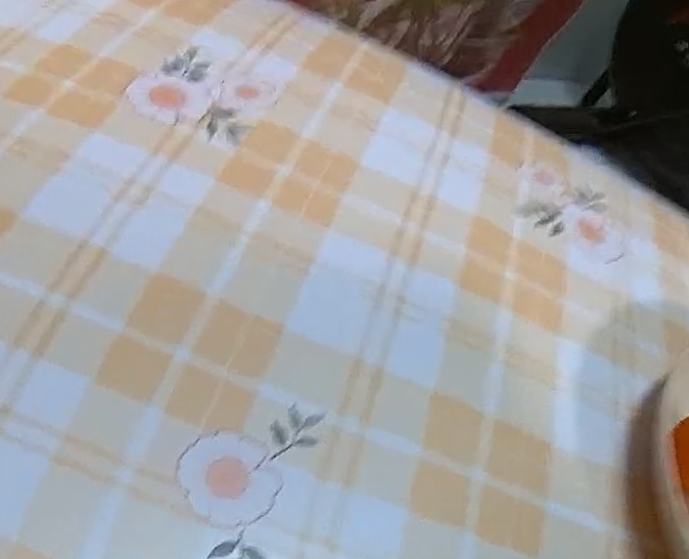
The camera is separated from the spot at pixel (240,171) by 0.292 m.
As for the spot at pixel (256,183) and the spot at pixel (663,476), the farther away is the spot at pixel (256,183).
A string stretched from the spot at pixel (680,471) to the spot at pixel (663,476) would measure 0.015 m.
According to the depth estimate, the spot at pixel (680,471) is 0.241 m from the camera.
